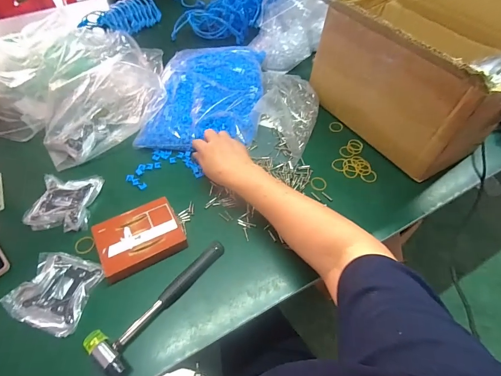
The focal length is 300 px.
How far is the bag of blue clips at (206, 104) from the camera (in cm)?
69.8
